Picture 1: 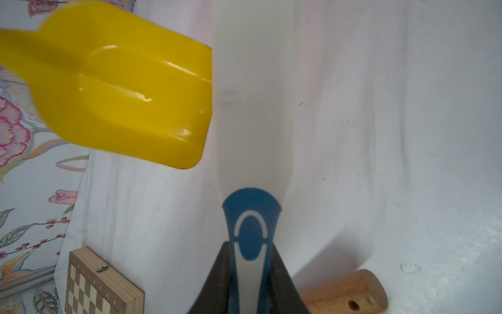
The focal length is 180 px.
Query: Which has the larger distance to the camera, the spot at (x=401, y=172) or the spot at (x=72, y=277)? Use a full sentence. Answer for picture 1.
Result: Of the two, the spot at (x=401, y=172) and the spot at (x=72, y=277), the farther is the spot at (x=72, y=277).
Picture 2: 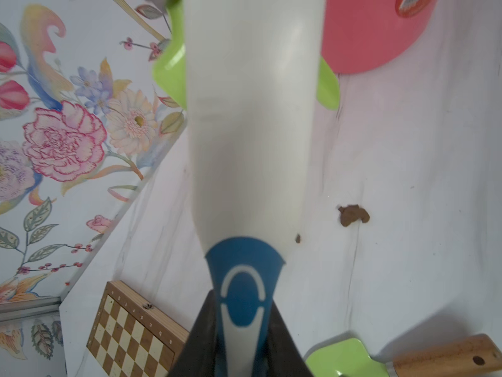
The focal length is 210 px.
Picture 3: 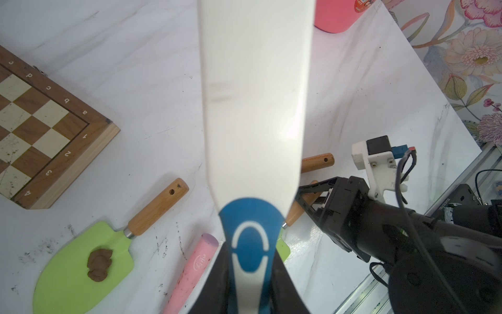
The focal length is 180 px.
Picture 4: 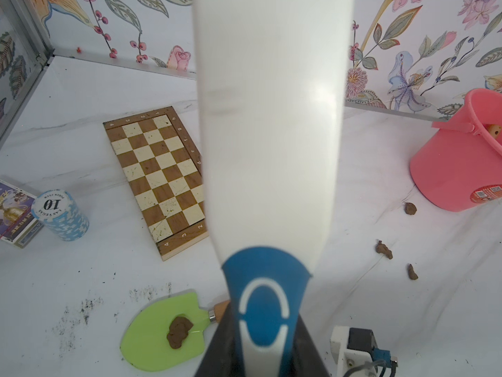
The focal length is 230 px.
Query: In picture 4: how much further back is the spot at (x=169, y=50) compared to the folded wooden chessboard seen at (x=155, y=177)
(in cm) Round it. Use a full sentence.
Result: From the viewpoint, the spot at (x=169, y=50) is farther than the folded wooden chessboard seen at (x=155, y=177) by approximately 16 centimetres.
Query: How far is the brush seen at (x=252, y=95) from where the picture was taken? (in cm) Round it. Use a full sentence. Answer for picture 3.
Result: The camera is separated from the brush seen at (x=252, y=95) by 5 centimetres.
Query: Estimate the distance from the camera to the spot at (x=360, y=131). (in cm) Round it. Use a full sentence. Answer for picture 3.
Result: The distance between the camera and the spot at (x=360, y=131) comes out to 37 centimetres.
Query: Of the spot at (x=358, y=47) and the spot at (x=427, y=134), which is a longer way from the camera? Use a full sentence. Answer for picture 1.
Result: As for the spot at (x=358, y=47) and the spot at (x=427, y=134), the farther away is the spot at (x=358, y=47).
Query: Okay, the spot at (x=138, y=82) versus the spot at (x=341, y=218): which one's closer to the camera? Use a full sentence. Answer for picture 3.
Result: The spot at (x=138, y=82) and the spot at (x=341, y=218) differ in depth, and the closer of them is the spot at (x=341, y=218).
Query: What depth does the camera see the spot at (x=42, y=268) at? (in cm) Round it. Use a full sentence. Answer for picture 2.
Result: By my estimate, the spot at (x=42, y=268) is 50 centimetres from the camera.
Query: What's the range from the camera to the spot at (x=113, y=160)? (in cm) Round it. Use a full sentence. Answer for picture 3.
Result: From the lens, the spot at (x=113, y=160) is about 24 centimetres away.
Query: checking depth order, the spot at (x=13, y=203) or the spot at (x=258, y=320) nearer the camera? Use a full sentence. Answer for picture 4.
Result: Of the spot at (x=13, y=203) and the spot at (x=258, y=320), nearest the camera position is the spot at (x=258, y=320).
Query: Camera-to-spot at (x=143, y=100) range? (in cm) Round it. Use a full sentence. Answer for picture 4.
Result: The image puts the spot at (x=143, y=100) at a depth of 48 centimetres.
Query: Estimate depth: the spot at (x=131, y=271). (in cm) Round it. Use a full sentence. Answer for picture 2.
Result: Along the camera's viewing axis, the spot at (x=131, y=271) is 44 centimetres out.
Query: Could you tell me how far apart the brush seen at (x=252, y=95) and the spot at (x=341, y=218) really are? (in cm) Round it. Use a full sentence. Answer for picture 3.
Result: The spot at (x=341, y=218) lies at a distance from the brush seen at (x=252, y=95) of about 19 centimetres.
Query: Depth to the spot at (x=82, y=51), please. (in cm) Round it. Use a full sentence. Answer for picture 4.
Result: The spot at (x=82, y=51) has a depth from the camera of 52 centimetres.
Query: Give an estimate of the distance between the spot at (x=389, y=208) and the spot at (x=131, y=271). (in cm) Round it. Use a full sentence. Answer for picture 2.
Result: Measured point to point, the spot at (x=389, y=208) and the spot at (x=131, y=271) are 48 centimetres apart.
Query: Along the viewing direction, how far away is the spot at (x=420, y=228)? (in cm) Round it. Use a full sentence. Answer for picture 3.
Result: The camera sees the spot at (x=420, y=228) at a depth of 16 centimetres.
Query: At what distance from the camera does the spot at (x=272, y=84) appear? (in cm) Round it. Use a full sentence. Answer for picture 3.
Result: The distance from the camera to the spot at (x=272, y=84) is 5 centimetres.
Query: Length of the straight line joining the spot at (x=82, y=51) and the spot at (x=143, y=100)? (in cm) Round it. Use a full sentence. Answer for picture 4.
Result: The spot at (x=143, y=100) lies at a distance from the spot at (x=82, y=51) of about 19 centimetres.
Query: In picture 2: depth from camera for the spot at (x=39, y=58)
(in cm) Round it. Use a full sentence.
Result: The camera is separated from the spot at (x=39, y=58) by 30 centimetres.
